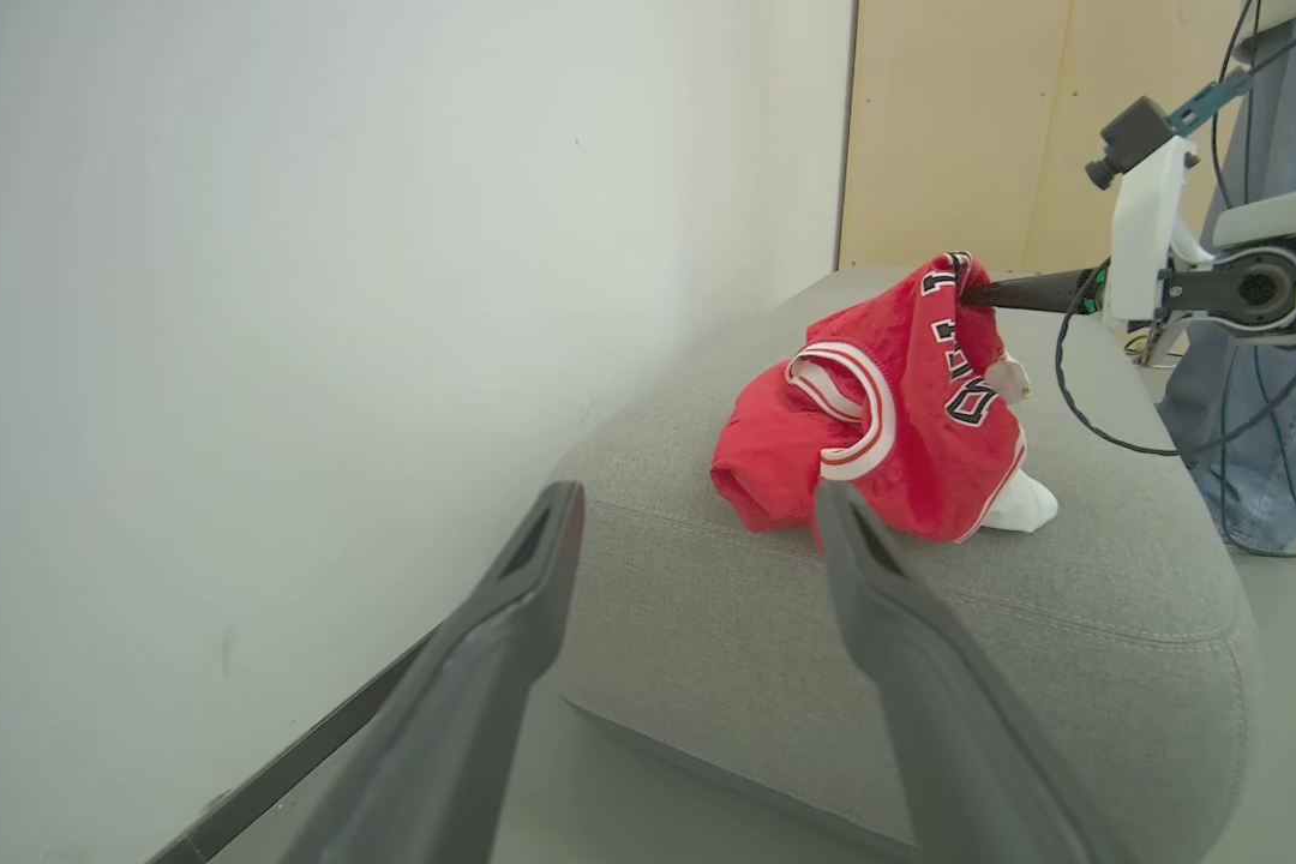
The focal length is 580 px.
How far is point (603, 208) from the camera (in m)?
0.863
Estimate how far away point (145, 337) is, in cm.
42.6
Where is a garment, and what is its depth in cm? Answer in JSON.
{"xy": [880, 412], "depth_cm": 37.5}
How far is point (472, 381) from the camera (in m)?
0.714
